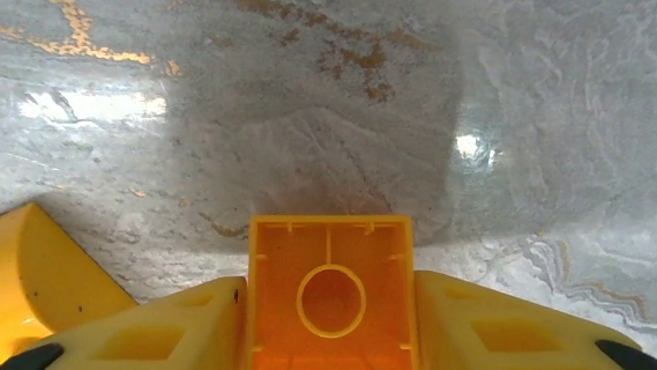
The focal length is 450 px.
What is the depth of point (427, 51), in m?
0.081
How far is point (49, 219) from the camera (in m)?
0.096
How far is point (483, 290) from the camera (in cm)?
8.0
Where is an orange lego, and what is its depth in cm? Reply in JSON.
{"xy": [330, 291], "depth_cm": 9.0}
